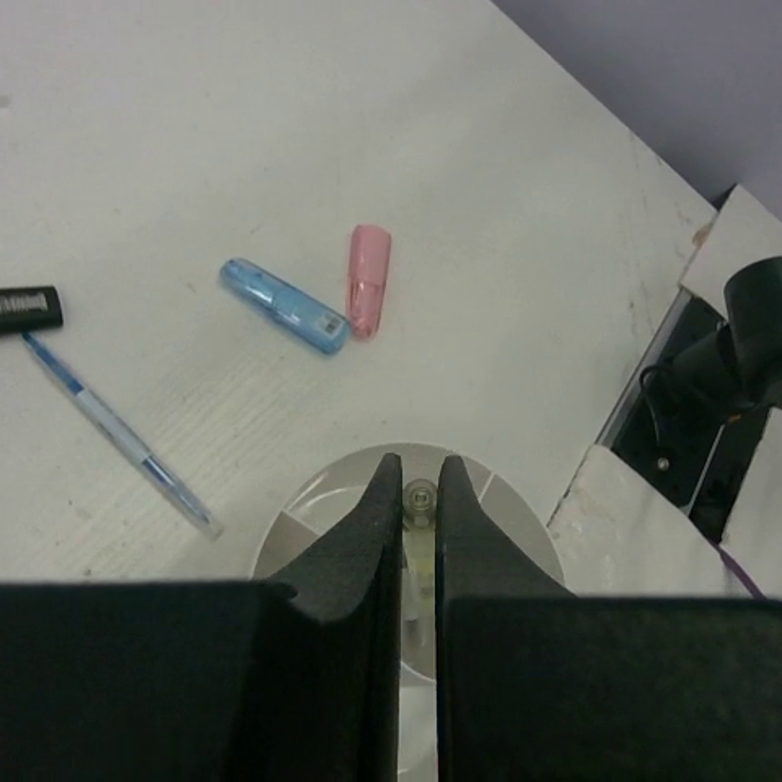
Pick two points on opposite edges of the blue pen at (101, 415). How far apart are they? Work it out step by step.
True size ~ 14.6 cm
Edges: (23, 334), (217, 535)
Apparent size = sqrt((217 - 23)**2 + (535 - 334)**2) = 279 px
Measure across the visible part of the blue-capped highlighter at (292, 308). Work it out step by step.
True size ~ 8.7 cm
Edges: (223, 265), (344, 341)
Apparent size = sqrt((344 - 223)**2 + (341 - 265)**2) = 143 px
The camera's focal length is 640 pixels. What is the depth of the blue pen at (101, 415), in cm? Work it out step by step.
Distance from the camera = focal length * true size / apparent size = 640 * 14.6 / 279 = 33.5 cm
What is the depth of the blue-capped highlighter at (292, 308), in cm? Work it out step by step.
Distance from the camera = focal length * true size / apparent size = 640 * 8.7 / 143 = 38.9 cm
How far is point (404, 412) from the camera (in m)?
0.41
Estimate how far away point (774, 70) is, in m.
0.60
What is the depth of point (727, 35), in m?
0.60
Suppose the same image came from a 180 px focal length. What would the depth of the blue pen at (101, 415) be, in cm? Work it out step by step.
Distance from the camera = focal length * true size / apparent size = 180 * 14.6 / 279 = 9.4 cm
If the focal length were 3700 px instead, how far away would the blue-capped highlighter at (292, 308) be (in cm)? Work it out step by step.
Distance from the camera = focal length * true size / apparent size = 3700 * 8.7 / 143 = 225.1 cm
